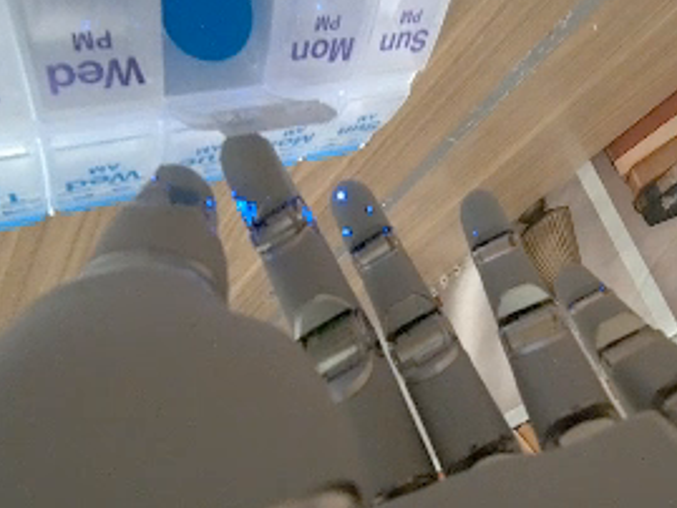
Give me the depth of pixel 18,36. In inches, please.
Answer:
5.6 inches.
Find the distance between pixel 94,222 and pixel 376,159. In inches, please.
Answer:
About 5.8 inches, straight-line.
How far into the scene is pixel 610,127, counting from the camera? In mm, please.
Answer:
Around 480 millimetres.
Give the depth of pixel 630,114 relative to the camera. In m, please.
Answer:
That's 0.483 metres.
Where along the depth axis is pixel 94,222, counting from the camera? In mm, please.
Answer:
About 255 millimetres.
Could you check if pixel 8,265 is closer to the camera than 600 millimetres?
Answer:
yes
